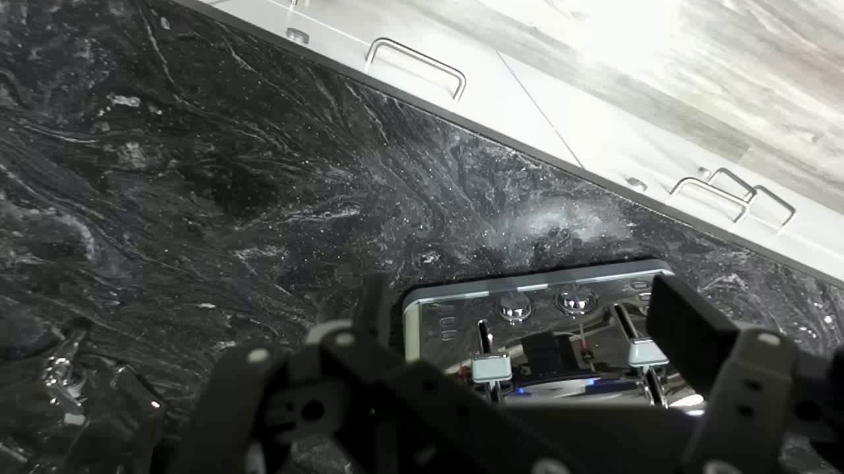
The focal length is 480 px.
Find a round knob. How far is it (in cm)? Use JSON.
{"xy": [514, 307], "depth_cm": 44.7}
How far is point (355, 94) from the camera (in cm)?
40.3
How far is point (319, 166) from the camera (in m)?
0.43
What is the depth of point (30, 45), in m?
0.38
